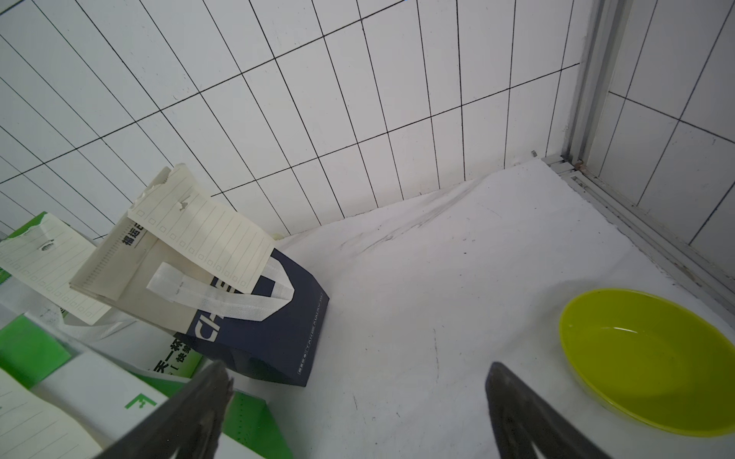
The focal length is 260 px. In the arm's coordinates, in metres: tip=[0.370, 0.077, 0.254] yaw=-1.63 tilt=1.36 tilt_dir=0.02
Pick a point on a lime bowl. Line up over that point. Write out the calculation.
Lime bowl: at (652, 359)
Going straight down, the gripper lands: below the picture
Gap right in the picture ≈ 0.212 m
Gap up in the picture ≈ 0.074 m
Picture right, in the arm's axes = (cos(yaw), sin(yaw)) = (cos(-1.63), sin(-1.63)) = (-0.059, -0.998)
Picture up, in the arm's axes = (-sin(yaw), cos(yaw)) = (0.998, -0.059)
Move = gap right × picture right + gap up × picture up = 0.212 × (-0.059, -0.998) + 0.074 × (0.998, -0.059) = (0.061, -0.216) m
Goal = tip + move = (0.370, 0.077) + (0.061, -0.216) = (0.431, -0.139) m
Distance to move = √(0.061² + (-0.216)²) = 0.224 m
Lined up before the move (within 0.02 m)? 0.224 ≥ 0.02, so no
